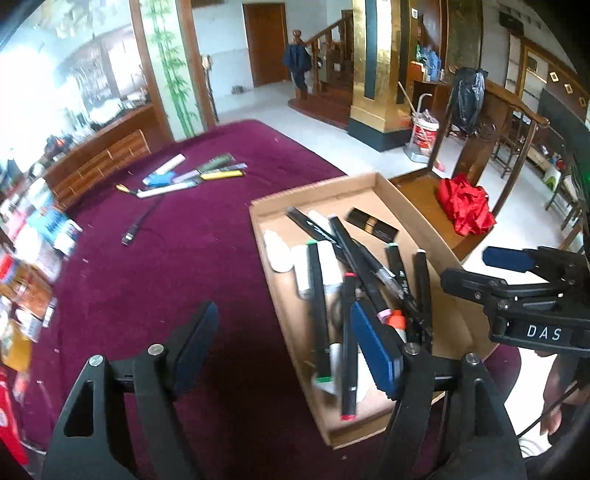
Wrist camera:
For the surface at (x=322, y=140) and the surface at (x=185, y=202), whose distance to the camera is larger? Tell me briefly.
Looks like the surface at (x=322, y=140).
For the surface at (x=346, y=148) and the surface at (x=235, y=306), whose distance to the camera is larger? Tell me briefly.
Looks like the surface at (x=346, y=148).
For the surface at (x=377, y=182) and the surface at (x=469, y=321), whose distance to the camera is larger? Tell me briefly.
Looks like the surface at (x=377, y=182).
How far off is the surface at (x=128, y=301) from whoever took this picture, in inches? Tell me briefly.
Looks like 10.5 in.
